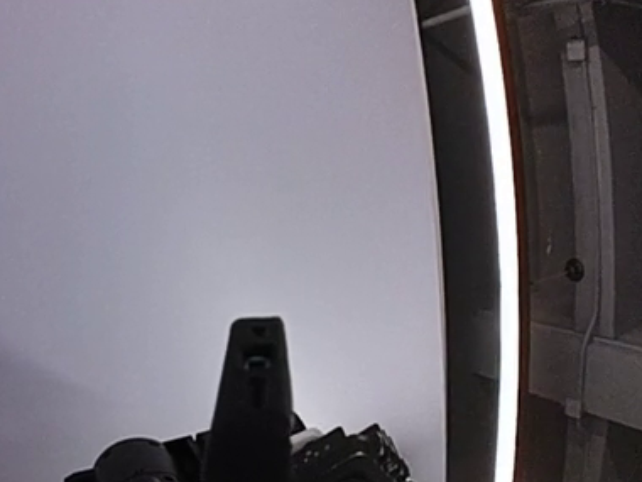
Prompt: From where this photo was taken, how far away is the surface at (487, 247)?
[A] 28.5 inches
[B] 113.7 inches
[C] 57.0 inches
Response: [B] 113.7 inches

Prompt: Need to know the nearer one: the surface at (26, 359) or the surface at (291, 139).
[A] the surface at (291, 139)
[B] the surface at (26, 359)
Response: [B] the surface at (26, 359)

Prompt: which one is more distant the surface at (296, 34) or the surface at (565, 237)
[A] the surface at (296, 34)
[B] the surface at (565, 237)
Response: [B] the surface at (565, 237)

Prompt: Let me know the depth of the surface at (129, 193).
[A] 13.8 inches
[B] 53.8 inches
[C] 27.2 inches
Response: [C] 27.2 inches

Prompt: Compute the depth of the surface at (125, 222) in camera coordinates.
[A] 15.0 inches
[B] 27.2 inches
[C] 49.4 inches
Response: [B] 27.2 inches

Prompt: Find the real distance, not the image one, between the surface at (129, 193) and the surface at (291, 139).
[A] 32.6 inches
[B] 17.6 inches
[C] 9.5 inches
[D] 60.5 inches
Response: [C] 9.5 inches

